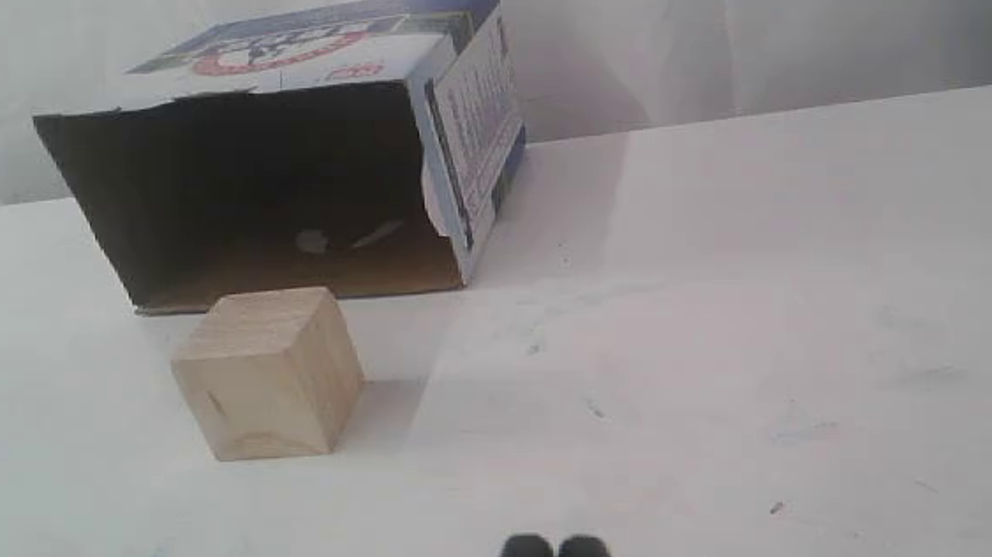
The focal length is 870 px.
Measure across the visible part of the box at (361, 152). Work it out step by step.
True size ≈ 28.8 cm
Opposite edges: (79, 202), (521, 124)
Apparent size = √((521 − 79)² + (202 − 124)²) = 449 px
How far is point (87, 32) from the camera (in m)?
0.740
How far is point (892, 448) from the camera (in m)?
0.361
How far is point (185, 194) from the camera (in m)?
0.606
